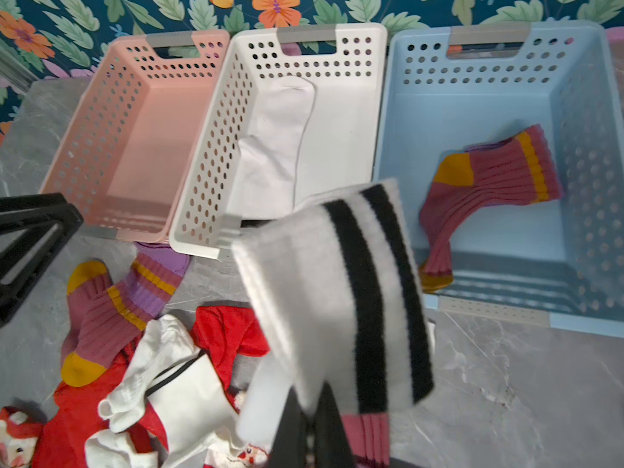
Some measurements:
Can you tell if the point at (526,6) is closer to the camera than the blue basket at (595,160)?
No

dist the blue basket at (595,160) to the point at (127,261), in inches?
The distance is about 22 in.

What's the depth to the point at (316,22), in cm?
Estimated at 42 cm.

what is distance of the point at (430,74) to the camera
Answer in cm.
Roughly 38 cm.

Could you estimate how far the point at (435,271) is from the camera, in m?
Maybe 0.29 m.

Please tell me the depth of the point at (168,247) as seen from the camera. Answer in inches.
The camera is 15 in from the point at (168,247).

